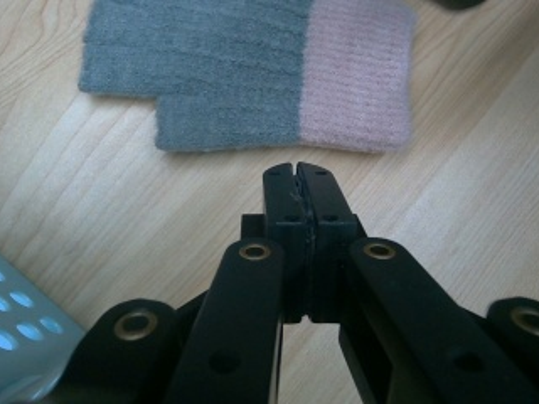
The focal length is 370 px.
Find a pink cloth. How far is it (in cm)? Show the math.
Pixel: (354, 106)
Endpoints: (303, 73), (407, 76)
Apparent span = sqrt((407 - 303)^2 + (76 - 73)^2) = 104 px
Physical span: about 5.2 cm
Distance = focal length * physical span / apparent span = 370 * 5.2 / 104 = 18.5 cm
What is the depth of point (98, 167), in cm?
16.9
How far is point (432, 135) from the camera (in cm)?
18.7
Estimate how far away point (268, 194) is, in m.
0.098
